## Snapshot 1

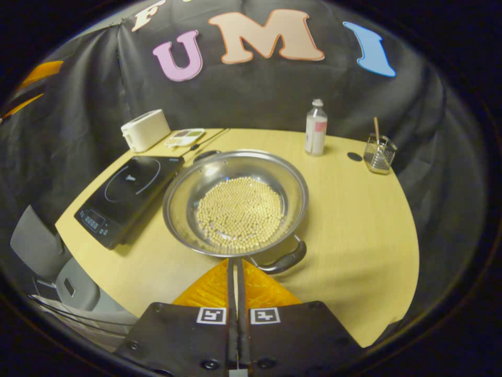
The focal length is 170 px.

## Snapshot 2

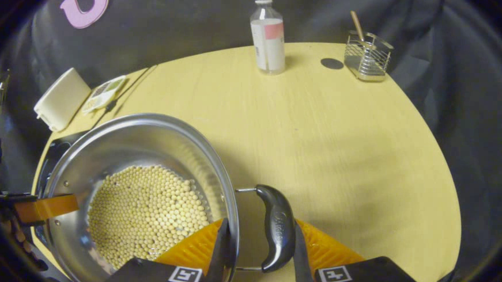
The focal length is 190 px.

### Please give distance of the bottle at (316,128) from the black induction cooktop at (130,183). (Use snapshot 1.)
53.9cm

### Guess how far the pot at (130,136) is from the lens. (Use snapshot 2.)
20.1cm

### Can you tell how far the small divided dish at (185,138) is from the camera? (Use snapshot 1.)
62.9cm

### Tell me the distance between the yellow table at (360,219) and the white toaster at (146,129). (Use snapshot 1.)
82.3cm

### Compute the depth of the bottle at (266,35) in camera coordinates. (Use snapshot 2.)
29.0cm

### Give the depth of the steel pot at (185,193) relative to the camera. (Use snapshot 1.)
31.7cm

